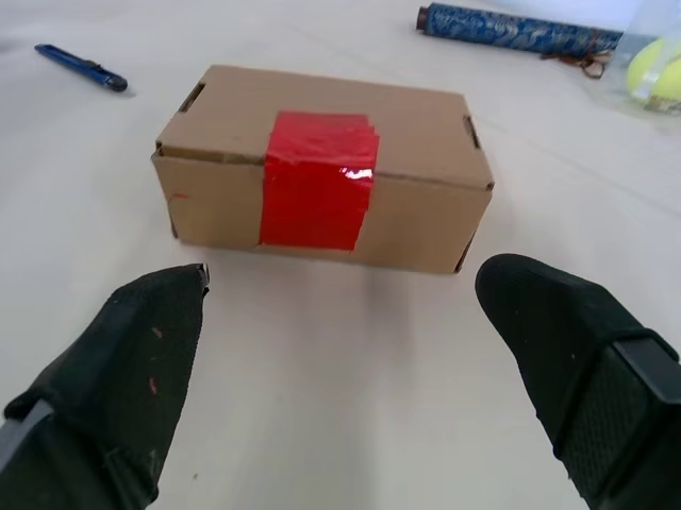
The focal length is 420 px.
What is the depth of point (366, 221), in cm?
18.2
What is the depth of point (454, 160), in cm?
17.7
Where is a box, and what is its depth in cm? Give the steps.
Pixel: (318, 171)
Edges: (156, 148), (491, 188)
Size in pixels = √((491 - 156)² + (188 - 148)²) = 337 px
True size ≈ 13.6 cm
Distance = focal length · true size / size in pixels = 420 · 13.6 / 337 = 16.9 cm
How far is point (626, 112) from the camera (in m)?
0.361
